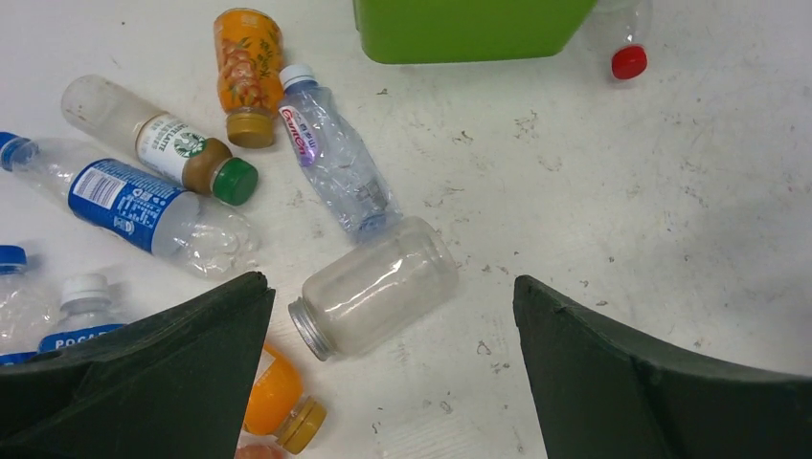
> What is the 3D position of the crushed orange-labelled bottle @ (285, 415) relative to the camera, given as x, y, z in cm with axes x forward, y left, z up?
30.4, 8.7, -13.4
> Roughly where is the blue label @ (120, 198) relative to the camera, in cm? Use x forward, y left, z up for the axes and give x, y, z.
32.4, 22.4, 2.9
